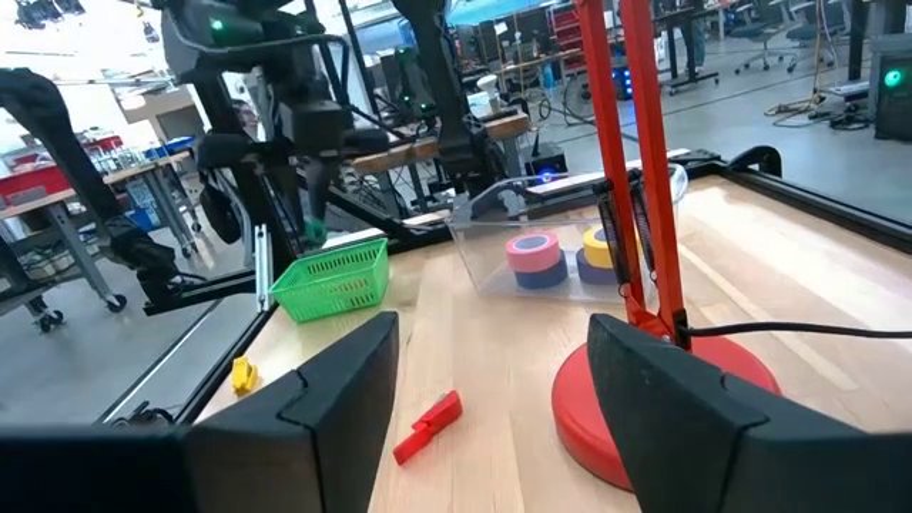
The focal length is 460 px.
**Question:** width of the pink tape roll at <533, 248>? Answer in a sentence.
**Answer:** The width of the pink tape roll at <533, 248> is 0.056m.

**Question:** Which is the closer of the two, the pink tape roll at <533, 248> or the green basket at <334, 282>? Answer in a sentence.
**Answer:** In this photo, of the pink tape roll at <533, 248> and the green basket at <334, 282>, the one closer to the camera is the pink tape roll.

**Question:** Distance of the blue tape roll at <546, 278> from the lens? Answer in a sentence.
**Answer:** The camera is separated from the blue tape roll at <546, 278> by 0.495m.

